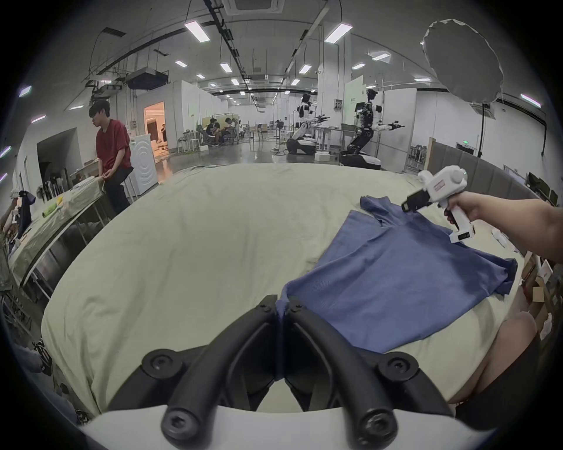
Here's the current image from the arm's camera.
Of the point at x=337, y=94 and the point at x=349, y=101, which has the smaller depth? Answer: The point at x=349, y=101
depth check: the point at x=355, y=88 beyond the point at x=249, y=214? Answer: Yep
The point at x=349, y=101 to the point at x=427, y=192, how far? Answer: 4.46 metres
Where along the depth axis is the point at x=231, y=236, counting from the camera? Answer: 0.35 metres
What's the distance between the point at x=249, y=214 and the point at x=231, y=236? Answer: 0.10 metres
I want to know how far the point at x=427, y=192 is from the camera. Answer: 0.35 metres
